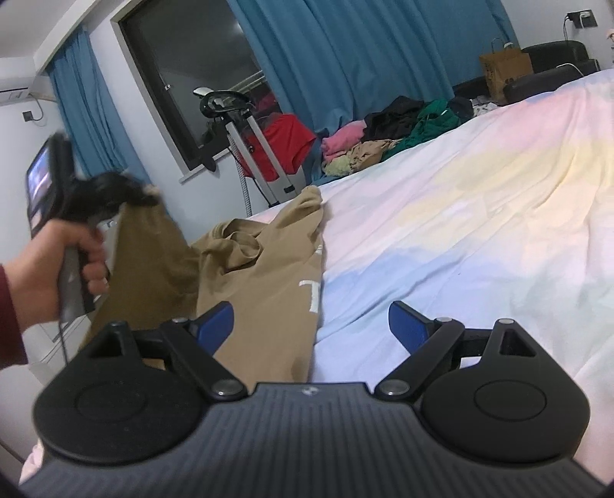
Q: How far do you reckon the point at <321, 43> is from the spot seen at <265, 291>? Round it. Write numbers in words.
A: one hundred forty-five centimetres
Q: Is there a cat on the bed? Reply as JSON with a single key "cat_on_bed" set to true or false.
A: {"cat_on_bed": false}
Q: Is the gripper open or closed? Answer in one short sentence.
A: The gripper is open.
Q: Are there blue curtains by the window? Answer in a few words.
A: Yes, there are.
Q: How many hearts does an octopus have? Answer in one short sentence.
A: An octopus has three hearts.
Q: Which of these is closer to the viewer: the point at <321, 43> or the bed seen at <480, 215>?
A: the bed seen at <480, 215>
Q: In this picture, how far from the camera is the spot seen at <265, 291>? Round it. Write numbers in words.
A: thirty-two centimetres
